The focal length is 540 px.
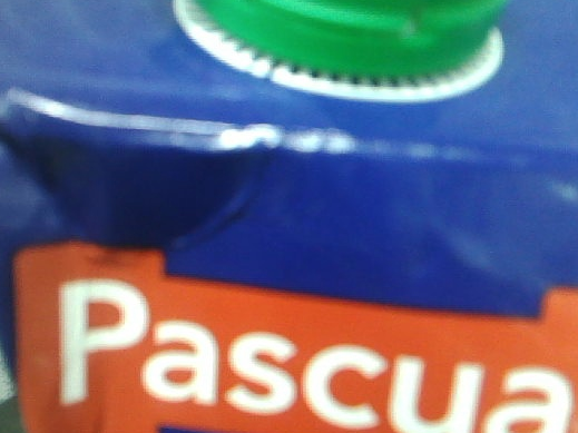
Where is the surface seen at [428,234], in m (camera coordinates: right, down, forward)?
(0.013, 0.002, 0.051)

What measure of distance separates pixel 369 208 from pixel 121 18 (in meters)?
0.034

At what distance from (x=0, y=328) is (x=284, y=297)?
0.029 metres

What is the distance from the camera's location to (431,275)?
5.2cm

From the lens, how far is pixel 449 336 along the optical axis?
2.13 inches

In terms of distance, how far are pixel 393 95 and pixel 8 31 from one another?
0.040 m

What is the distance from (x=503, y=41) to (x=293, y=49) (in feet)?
0.079

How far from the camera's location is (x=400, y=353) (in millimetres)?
55

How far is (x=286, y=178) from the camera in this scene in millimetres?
50

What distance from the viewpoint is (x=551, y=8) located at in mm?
68

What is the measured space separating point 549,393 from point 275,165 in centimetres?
3.6

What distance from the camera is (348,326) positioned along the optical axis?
0.177ft

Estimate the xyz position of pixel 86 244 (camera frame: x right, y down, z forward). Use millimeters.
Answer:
(-19, 3, 52)

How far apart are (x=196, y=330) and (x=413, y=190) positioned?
2.5 cm

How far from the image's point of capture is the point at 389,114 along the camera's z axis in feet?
0.174

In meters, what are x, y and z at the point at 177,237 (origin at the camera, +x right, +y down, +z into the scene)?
(-0.011, 0.002, 0.051)

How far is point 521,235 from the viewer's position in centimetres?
5.1

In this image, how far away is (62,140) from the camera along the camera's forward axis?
48mm
